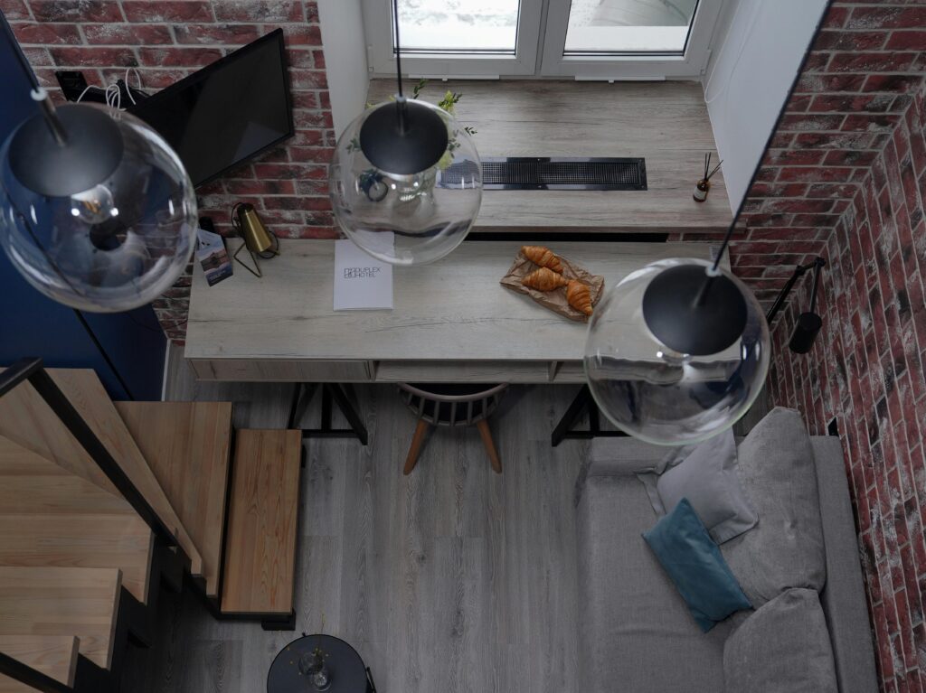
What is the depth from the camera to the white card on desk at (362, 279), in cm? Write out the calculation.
Edge pixels: (345, 239), (345, 311)
Real size across the view ~ 27.6 cm
Apparent size = 311 - 239 = 72 px
Focal length ~ 810 px
Distance = focal length * real size / apparent size = 810 * 27.6 / 72 = 310.5 cm
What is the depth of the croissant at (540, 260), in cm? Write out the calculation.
Edge pixels: (520, 252), (563, 265)
Real size across the view ~ 16.9 cm
Apparent size = sqrt((563 - 520)**2 + (265 - 252)**2) = 45 px
Distance = focal length * real size / apparent size = 810 * 16.9 / 45 = 304.2 cm
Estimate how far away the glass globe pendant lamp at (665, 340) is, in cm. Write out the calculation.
Edge pixels: (676, 257), (676, 446)
Real size across the view ~ 26.1 cm
Apparent size = 446 - 257 = 189 px
Distance = focal length * real size / apparent size = 810 * 26.1 / 189 = 111.9 cm
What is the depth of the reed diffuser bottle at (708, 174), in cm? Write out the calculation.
Edge pixels: (711, 152), (695, 201)
Real size across the view ~ 20.3 cm
Apparent size = sqrt((711 - 695)**2 + (201 - 152)**2) = 52 px
Distance = focal length * real size / apparent size = 810 * 20.3 / 52 = 316.2 cm
